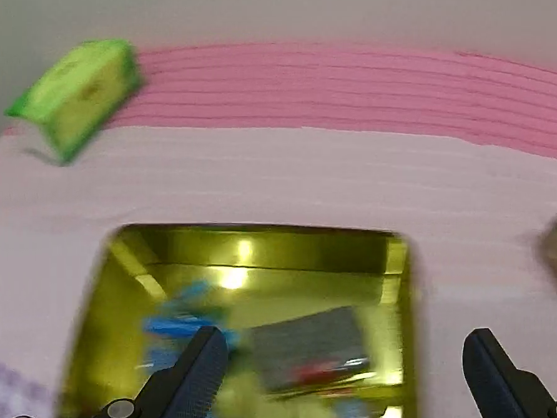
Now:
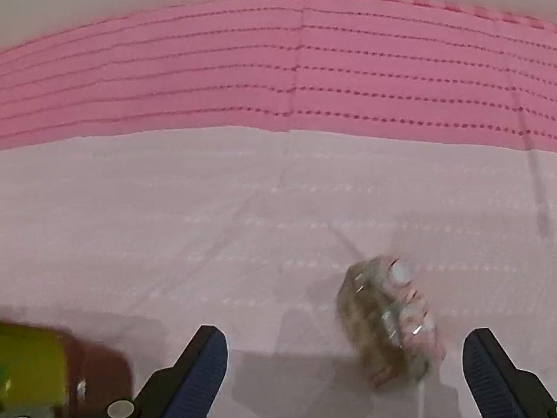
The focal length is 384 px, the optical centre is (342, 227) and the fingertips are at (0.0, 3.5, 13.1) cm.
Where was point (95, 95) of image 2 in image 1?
[311, 99]
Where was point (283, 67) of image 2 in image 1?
[466, 102]
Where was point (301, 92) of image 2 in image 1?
[487, 122]
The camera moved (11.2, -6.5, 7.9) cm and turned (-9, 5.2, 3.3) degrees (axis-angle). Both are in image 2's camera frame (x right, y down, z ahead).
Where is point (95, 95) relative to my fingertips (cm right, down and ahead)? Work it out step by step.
In image 1: (311, 99)
Lens distortion: too large to triangulate
Depth by eye ≈ 22.1 cm
Right of the camera ≈ -17.6 cm
Down from the camera ≈ -9.3 cm
From the fingertips = (right, down, depth) - fingertips = (-17.6, -9.3, 22.1) - (0.0, 3.5, 13.1) = (-17.6, -12.8, 9.0) cm
Between the fingers? no
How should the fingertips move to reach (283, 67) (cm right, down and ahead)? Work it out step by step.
In image 1: (466, 102)
Lens distortion: too large to triangulate
Depth by eye ≈ 23.1 cm
Right of the camera ≈ -3.8 cm
Down from the camera ≈ -10.3 cm
From the fingertips = (right, down, depth) - fingertips = (-3.8, -10.3, 23.1) - (0.0, 3.5, 13.1) = (-3.8, -13.8, 10.0) cm
Between the fingers? no
